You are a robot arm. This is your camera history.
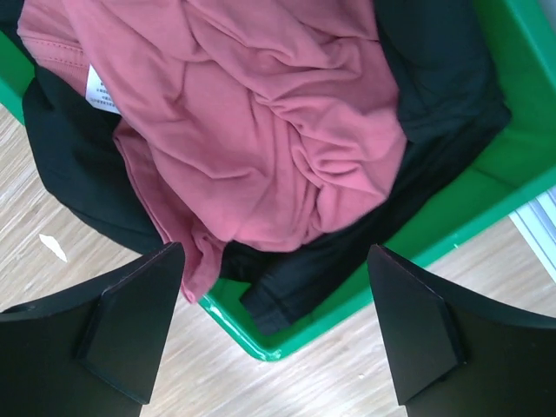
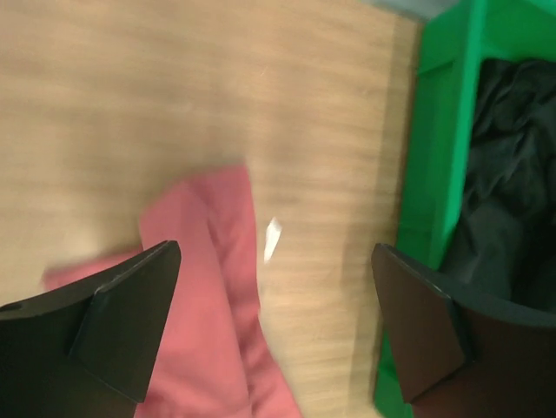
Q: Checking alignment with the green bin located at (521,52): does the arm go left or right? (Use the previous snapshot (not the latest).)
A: right
